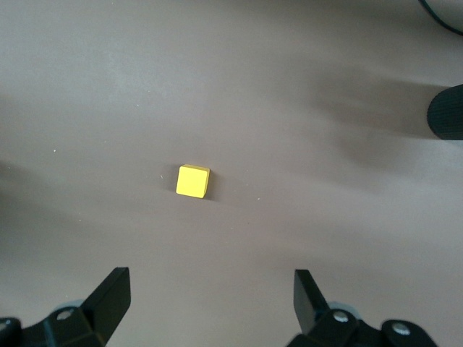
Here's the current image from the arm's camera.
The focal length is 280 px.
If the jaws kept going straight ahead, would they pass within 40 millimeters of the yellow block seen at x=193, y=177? nope
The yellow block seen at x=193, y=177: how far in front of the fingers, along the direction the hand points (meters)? 0.338 meters
